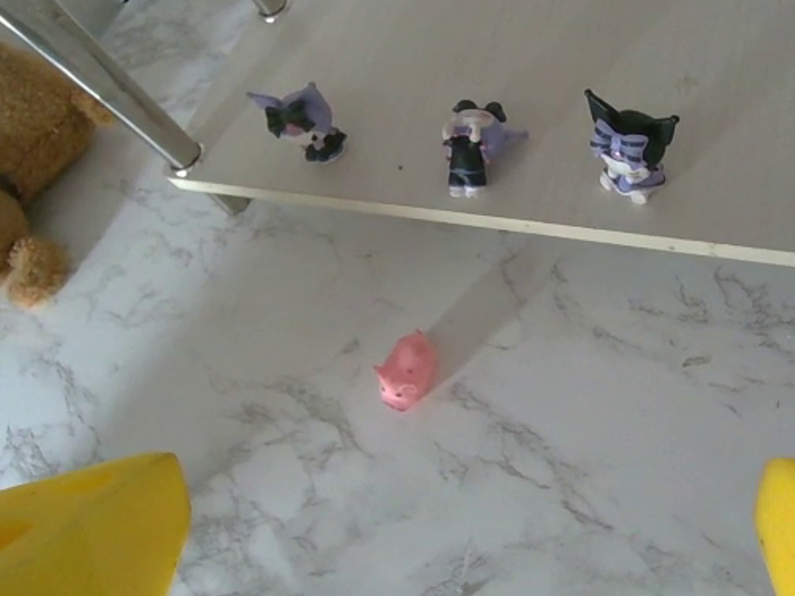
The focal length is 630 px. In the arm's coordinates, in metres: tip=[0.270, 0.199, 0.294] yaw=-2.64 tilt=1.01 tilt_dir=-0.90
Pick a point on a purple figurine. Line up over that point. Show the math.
Purple figurine: pixel (300, 116)
Going straight down, the gripper lands at: (616, 593)
Error right in the image ~ -0.153 m
Error up in the image ~ 0.254 m
Image right, in the arm's axes = (cos(yaw), sin(yaw)) = (cos(-2.64), sin(-2.64)) = (-0.877, -0.481)
Image up, in the arm's axes = (-sin(yaw), cos(yaw)) = (0.481, -0.877)
Move = error right * image right + error up * image up = -0.153 * (-0.877, -0.481) + 0.254 * (0.481, -0.877) = (0.256, -0.149) m
Goal = tip + move = (0.270, 0.199) + (0.256, -0.149) = (0.526, 0.050) m
Distance to move = sqrt(0.256**2 + (-0.149)**2) = 0.296 m
Lined up to begin with (within 0.02 m)? 0.296 >= 0.02, so no
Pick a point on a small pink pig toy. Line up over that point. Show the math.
Small pink pig toy: pixel (406, 373)
Going straight down, the gripper lands at: (616, 593)
Error right in the image ~ -0.111 m
Error up in the image ~ 0.119 m
Image right, in the arm's axes = (cos(yaw), sin(yaw)) = (cos(-2.64), sin(-2.64)) = (-0.877, -0.481)
Image up, in the arm's axes = (-sin(yaw), cos(yaw)) = (0.481, -0.877)
Move = error right * image right + error up * image up = -0.111 * (-0.877, -0.481) + 0.119 * (0.481, -0.877) = (0.155, -0.051) m
Goal = tip + move = (0.270, 0.199) + (0.155, -0.051) = (0.425, 0.148) m
Distance to move = sqrt(0.155**2 + (-0.051)**2) = 0.163 m
Lined up to begin with (within 0.02 m)? 0.163 >= 0.02, so no
